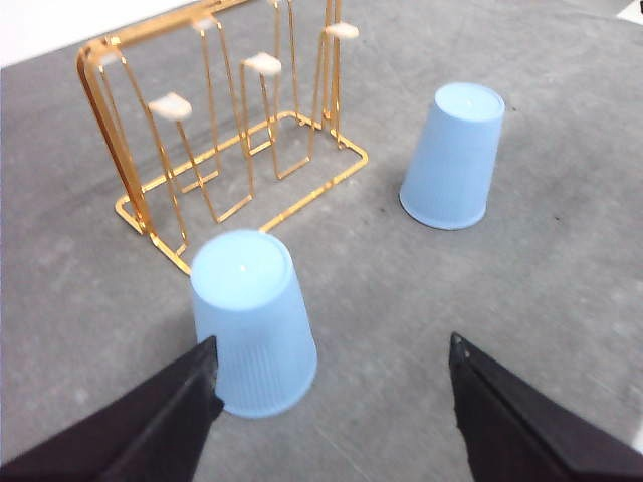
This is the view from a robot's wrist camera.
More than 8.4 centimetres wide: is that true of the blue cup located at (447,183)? Nope.
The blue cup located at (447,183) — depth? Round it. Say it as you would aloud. Forty centimetres.
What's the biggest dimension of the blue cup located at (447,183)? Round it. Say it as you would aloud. Thirteen centimetres.
